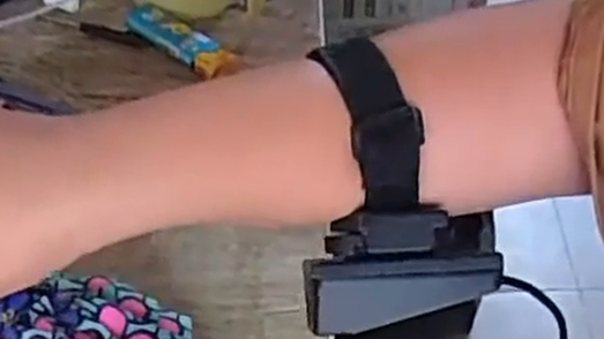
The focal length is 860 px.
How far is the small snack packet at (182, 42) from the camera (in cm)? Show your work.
Edge pixels: (131, 8), (231, 71)
Real span ≈ 7.2 cm
Span in the image = √((231 - 131)² + (71 - 8)²) = 118 px
Depth = focal length × real span / span in the image = 860 × 7.2 / 118 = 52.5 cm
